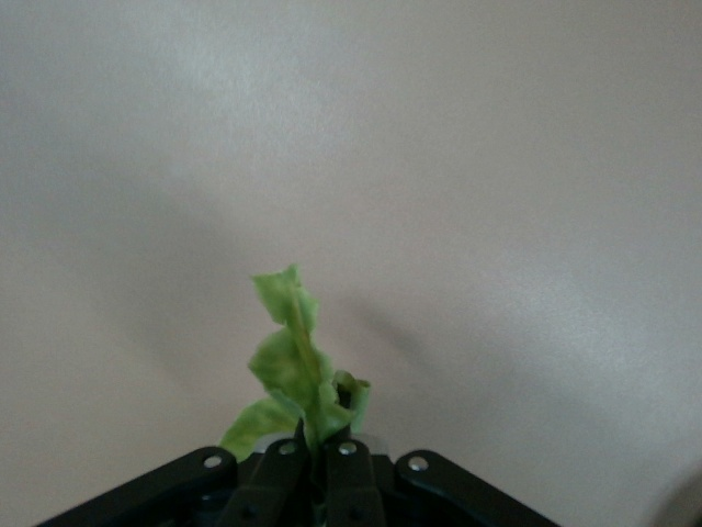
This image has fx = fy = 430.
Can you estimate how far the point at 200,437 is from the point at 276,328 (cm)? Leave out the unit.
9.8

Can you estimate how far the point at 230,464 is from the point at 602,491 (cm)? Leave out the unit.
30.7

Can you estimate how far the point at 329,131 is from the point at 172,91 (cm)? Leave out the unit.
10.2

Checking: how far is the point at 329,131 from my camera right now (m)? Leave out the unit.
0.270

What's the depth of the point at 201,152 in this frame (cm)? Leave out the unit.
27.2

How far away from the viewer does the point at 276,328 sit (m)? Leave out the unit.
0.287

